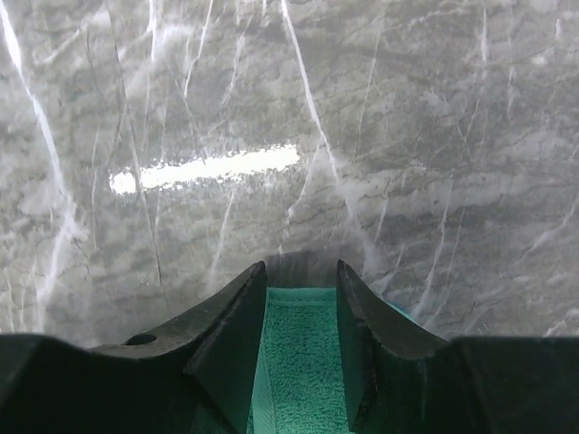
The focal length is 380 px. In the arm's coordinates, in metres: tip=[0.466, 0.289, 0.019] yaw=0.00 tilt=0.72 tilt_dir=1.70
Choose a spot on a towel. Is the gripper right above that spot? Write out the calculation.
Towel: pixel (298, 419)
Going straight down, the gripper lands at: (300, 270)
Gap right in the picture ≈ -0.001 m
Gap up in the picture ≈ -0.065 m
Picture right, in the arm's axes = (cos(yaw), sin(yaw)) = (cos(0.00), sin(0.00)) = (1.000, 0.000)
Picture up, in the arm's axes = (-sin(yaw), cos(yaw)) = (0.000, 1.000)
Move = gap right × picture right + gap up × picture up = -0.001 × (1.000, 0.000) + (-0.065) × (0.000, 1.000) = (-0.001, -0.065) m
New position = tip + move = (0.466, 0.289) + (-0.001, -0.065) = (0.465, 0.224) m
Length of the move = √((-0.001)² + (-0.065)²) = 0.065 m
Lined up (within 0.02 m)? 0.065 ≥ 0.02, so no
